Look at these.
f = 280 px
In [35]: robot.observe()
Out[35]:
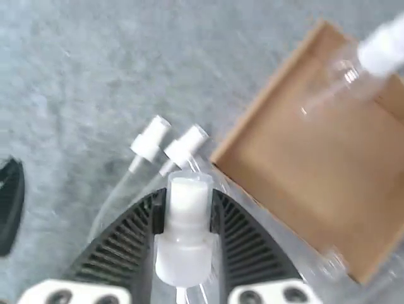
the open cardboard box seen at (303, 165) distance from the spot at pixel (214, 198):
185 millimeters
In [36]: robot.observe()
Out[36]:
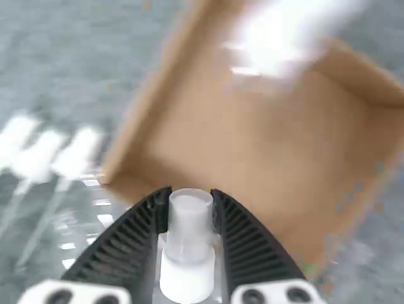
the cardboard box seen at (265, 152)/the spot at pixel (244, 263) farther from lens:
the cardboard box seen at (265, 152)
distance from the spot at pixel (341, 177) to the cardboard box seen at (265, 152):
63 millimeters
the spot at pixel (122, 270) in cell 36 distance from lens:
84 millimeters
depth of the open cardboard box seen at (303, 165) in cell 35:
283 millimeters
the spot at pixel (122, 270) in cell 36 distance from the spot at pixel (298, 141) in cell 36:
182 millimeters
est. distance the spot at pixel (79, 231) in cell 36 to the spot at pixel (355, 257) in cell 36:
235 millimeters
